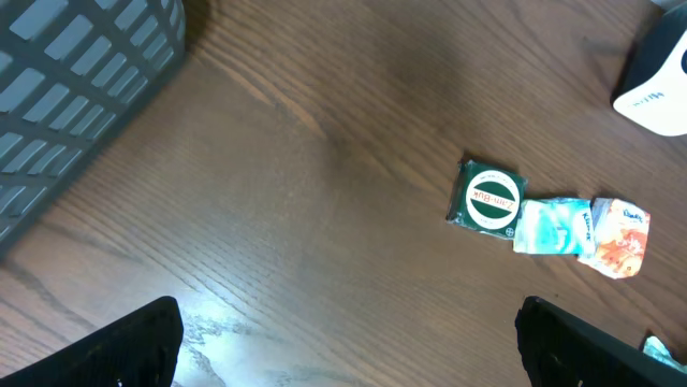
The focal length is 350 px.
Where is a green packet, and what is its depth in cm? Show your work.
Location: (487, 194)
Opposite edges: (453, 191), (519, 207)
Apparent span = √((519 − 453)² + (207 − 191)²) = 68 px
Actual span ≈ 6.4 cm
Distance from the camera = focal length × actual span ÷ apparent span = 350 × 6.4 ÷ 68 = 32.9 cm
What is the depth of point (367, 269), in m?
0.334
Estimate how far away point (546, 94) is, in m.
0.379
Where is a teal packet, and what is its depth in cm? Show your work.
Location: (554, 230)
Opposite edges: (516, 226), (592, 226)
Apparent span = 592 − 516 = 76 px
Actual span ≈ 7.5 cm
Distance from the camera = focal length × actual span ÷ apparent span = 350 × 7.5 ÷ 76 = 34.5 cm
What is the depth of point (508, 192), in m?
0.334
